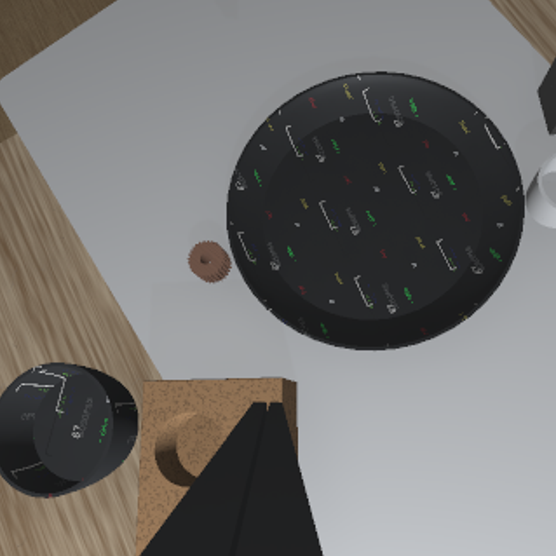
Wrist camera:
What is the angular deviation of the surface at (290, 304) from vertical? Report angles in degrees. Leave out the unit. 57
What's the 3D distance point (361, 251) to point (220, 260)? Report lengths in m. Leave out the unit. 0.088
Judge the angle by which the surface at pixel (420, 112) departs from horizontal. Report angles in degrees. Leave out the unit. 29
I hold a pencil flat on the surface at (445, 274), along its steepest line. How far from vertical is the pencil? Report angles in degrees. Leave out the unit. 90
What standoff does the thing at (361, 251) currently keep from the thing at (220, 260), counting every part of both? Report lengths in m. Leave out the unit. 0.005
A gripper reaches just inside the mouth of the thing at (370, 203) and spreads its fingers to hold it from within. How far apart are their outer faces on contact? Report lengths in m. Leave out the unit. 0.175
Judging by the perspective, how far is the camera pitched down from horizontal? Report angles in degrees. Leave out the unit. 71
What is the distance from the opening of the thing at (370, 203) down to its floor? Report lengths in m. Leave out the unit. 0.013
